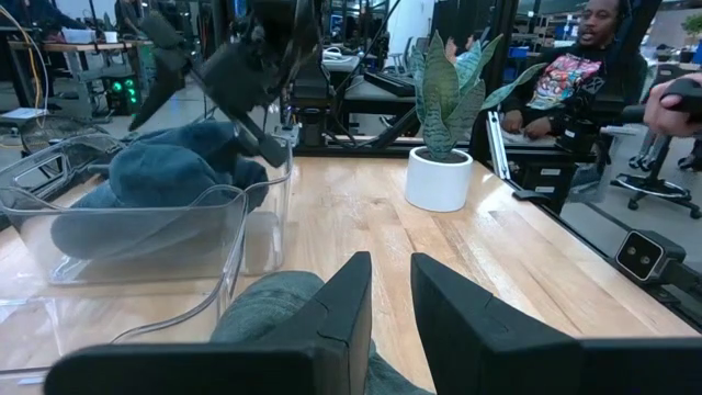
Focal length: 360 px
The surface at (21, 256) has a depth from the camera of 38.0 cm.
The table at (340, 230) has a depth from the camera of 47.5 cm.
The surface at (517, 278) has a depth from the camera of 40.0 cm.
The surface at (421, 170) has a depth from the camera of 53.9 cm.
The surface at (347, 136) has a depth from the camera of 78.4 cm.
